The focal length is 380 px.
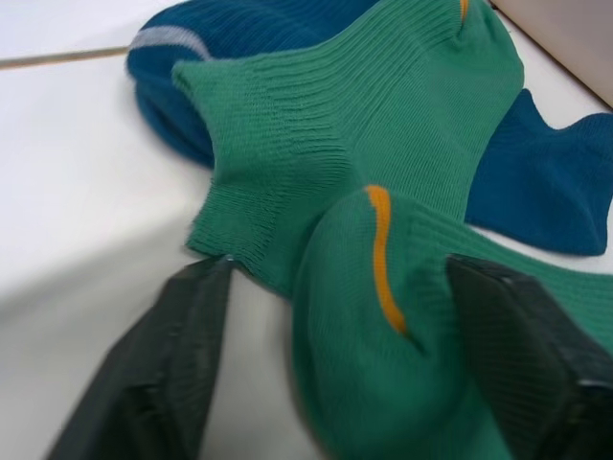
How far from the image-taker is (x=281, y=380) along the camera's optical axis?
90 millimetres

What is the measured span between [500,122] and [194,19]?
12.6 centimetres

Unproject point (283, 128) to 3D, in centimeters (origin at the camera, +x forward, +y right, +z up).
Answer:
(9.8, -0.6, 2.6)

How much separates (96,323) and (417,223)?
0.08 meters

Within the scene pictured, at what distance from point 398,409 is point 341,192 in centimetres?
5.4

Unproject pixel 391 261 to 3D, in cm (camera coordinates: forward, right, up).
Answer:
(9.7, 2.2, -0.8)

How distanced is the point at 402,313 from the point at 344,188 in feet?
0.12

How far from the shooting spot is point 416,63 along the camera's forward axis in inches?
5.90

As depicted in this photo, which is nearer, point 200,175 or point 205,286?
point 205,286

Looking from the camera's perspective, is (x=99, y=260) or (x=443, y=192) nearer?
(x=99, y=260)

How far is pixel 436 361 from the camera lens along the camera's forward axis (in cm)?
8.9

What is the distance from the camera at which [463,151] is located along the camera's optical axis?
13.6 centimetres

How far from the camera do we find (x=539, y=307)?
0.07 metres

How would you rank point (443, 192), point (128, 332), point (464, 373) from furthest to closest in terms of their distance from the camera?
1. point (443, 192)
2. point (464, 373)
3. point (128, 332)

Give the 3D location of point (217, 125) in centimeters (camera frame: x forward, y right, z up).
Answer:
(9.0, -2.1, 2.5)

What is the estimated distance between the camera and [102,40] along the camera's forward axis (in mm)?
120

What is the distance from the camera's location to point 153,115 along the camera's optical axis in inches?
4.08

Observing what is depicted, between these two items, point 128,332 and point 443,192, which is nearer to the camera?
point 128,332

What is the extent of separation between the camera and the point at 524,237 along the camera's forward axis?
14.5cm

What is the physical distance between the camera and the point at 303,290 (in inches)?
3.40

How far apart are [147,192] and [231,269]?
0.101ft

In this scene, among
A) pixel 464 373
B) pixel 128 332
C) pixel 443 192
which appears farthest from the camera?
pixel 443 192
